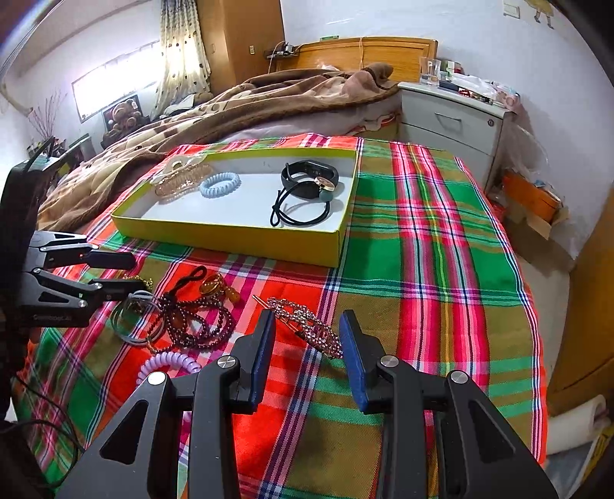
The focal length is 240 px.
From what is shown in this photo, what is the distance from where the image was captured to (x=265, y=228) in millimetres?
158

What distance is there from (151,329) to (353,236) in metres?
0.177

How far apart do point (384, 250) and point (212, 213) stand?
176mm

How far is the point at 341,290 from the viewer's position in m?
0.158

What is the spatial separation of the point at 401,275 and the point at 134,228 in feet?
0.882

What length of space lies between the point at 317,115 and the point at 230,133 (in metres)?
0.257

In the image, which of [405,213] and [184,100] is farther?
[184,100]

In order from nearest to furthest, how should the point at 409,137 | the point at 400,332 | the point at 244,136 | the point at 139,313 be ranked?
the point at 400,332
the point at 139,313
the point at 244,136
the point at 409,137

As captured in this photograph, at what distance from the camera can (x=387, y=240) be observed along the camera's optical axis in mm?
186

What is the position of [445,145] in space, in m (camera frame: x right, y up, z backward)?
(0.492, 0.394, -0.653)

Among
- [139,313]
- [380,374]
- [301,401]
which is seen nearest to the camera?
[380,374]

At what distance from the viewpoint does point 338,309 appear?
149mm

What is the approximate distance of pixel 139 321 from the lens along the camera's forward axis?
153 mm

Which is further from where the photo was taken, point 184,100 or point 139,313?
point 184,100

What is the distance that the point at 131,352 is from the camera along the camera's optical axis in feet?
0.433

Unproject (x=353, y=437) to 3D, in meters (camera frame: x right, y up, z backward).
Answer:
(0.025, -0.092, -0.094)

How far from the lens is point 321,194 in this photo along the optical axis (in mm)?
216

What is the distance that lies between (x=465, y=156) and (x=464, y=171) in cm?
51.6

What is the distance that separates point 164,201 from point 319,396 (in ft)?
0.989

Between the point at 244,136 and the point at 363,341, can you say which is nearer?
the point at 363,341

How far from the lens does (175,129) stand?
76.2cm

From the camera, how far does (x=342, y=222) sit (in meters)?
0.158

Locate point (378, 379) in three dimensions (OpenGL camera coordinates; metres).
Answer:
(0.026, -0.043, -0.073)
